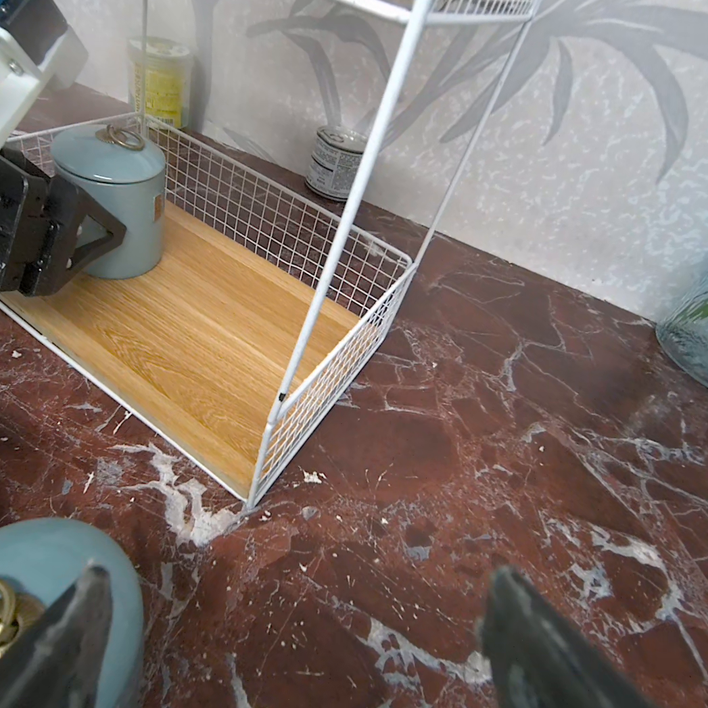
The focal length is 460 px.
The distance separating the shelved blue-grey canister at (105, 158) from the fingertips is thirteen inches.
